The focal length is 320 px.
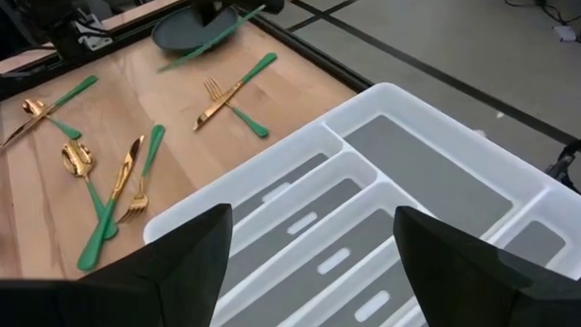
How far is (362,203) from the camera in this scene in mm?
367

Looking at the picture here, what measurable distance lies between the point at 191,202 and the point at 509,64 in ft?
6.798

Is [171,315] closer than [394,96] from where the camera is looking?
Yes

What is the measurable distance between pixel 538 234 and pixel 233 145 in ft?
1.292

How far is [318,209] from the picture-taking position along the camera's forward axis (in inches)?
15.59

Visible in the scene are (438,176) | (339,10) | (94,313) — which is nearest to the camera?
(94,313)

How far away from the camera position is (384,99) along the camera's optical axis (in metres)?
0.468

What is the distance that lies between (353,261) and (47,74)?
2.407 feet

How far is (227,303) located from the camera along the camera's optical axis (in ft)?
1.082

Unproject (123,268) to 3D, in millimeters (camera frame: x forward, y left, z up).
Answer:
(60, 32, -20)

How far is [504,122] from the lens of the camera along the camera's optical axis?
155.2 cm

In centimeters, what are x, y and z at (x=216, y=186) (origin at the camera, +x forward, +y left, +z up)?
(38.5, 8.9, -2.7)

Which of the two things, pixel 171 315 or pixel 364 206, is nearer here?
pixel 171 315

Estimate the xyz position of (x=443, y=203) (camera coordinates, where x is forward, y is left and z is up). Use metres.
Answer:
(0.384, -0.182, -0.047)

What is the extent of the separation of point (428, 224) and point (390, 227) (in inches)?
11.61

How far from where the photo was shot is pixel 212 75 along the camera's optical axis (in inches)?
24.08

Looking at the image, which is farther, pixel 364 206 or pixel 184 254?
pixel 364 206

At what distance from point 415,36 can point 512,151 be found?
1.040 meters

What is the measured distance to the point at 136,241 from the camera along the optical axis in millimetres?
404

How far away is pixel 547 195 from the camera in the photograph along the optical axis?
13.19 inches

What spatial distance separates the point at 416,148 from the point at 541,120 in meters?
1.513

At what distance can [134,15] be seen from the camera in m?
0.798

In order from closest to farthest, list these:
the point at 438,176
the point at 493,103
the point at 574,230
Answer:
the point at 574,230 < the point at 438,176 < the point at 493,103
